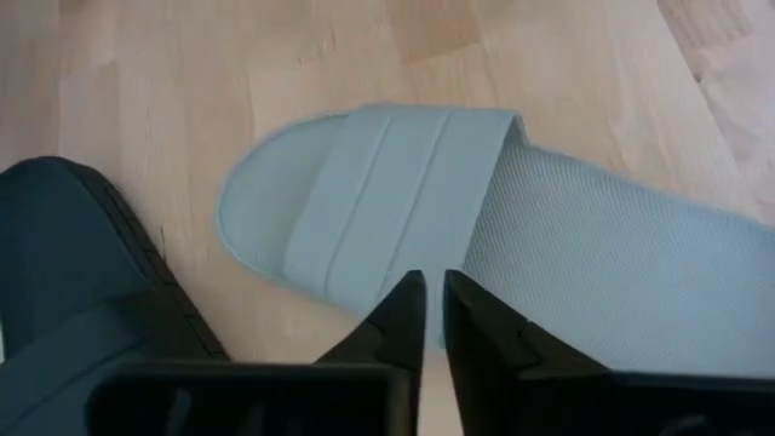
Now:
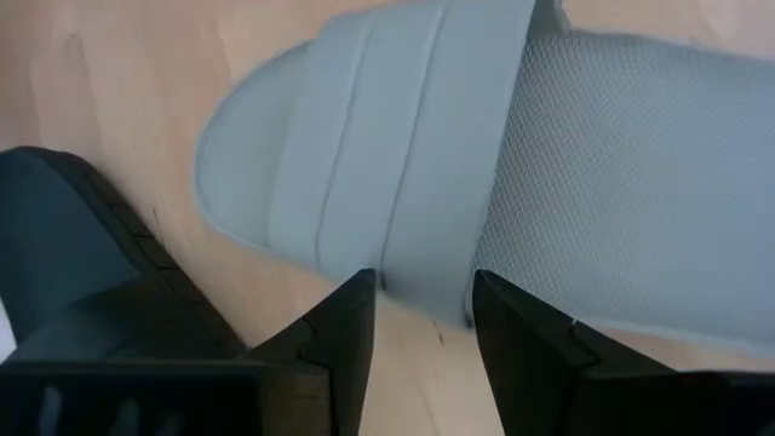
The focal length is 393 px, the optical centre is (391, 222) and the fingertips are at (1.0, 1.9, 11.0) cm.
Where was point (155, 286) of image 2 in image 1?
[162, 298]
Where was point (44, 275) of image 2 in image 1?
[47, 277]
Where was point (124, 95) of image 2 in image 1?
[151, 122]
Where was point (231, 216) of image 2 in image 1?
[248, 247]
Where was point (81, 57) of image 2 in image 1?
[116, 83]
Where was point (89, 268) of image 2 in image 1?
[97, 275]
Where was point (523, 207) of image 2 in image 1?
[489, 268]
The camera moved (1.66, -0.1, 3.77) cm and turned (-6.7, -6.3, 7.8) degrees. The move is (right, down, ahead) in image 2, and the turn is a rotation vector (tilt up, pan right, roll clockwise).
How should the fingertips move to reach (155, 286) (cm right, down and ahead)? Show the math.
Match in image 1: (162, 298)
Lens distortion: small
Corrected for the turn = (162, 298) rotated by (6.7, 6.3, -7.8) degrees = (228, 274)
Shift in x = 228 - 155 = 73 px
Pixels from centre = 228 - 391 = -163 px
Depth = (focal length * move right - pixels from centre * move ahead) / shift = (393 * 1.66 - (-163) * 3.77) / 73 = (652.38 - (-614.51)) / 73 = 1266.89 / 73 = 17.4 cm
Right of the camera = (x - centre x) * depth / focal length = (155 - 391) * 17.4 / 393 = -10.4 cm
Down from the camera = (y - centre y) * depth / focal length = (286 - 222) * 17.4 / 393 = 2.8 cm
From the fingertips = (right, down, depth) - fingertips = (-10.4, 2.8, 17.4) - (1.0, 1.9, 11.0) = (-11.4, 0.9, 6.4) cm
Between the fingers? no
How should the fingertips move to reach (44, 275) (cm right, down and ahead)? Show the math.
Match in image 1: (47, 277)
Lens distortion: small
Corrected for the turn = (47, 277) rotated by (6.7, 6.3, -7.8) degrees = (127, 267)
Shift in x = 127 - 44 = 83 px
Pixels from centre = 127 - 391 = -264 px
Depth = (focal length * move right - pixels from centre * move ahead) / shift = (393 * 1.66 - (-264) * 3.77) / 83 = (652.38 - (-995.28)) / 83 = 1647.66 / 83 = 19.9 cm
Right of the camera ~ -17.8 cm
Down from the camera ~ 2.7 cm
From the fingertips = (right, down, depth) - fingertips = (-17.8, 2.7, 19.9) - (1.0, 1.9, 11.0) = (-18.8, 0.8, 8.9) cm
Between the fingers? no
